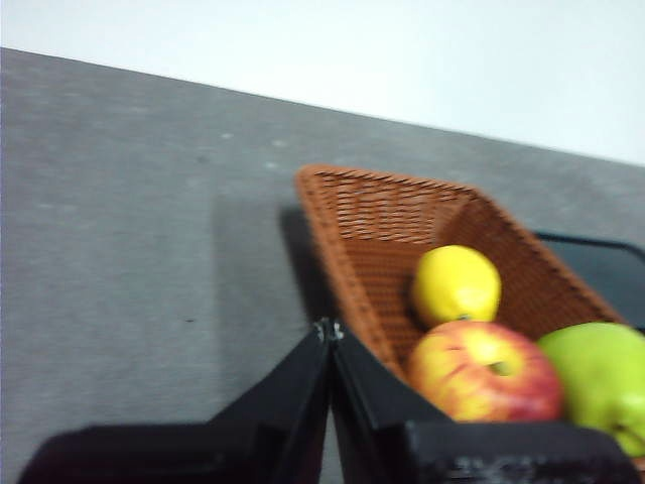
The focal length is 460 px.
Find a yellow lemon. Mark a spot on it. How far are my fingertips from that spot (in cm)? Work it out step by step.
Where the fingertips would meet: at (329, 335), depth ≈ 13.3 cm
Yellow lemon: at (455, 285), depth ≈ 29.8 cm
Ahead = object depth − fingertip depth = 29.8 − 13.3 = 16.5 cm
Right of the fingertips ≈ 8.2 cm
Down from the fingertips ≈ 0.1 cm
Total distance = √(ahead² + right² + down²) = √(16.5² + 8.2² + 0.1²) = 18.4 cm
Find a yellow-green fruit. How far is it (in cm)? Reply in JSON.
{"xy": [606, 378], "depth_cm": 22.3}
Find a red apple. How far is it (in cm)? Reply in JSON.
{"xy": [485, 372], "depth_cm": 20.9}
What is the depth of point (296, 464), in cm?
8.0
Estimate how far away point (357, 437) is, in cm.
8.6
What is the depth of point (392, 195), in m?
0.42
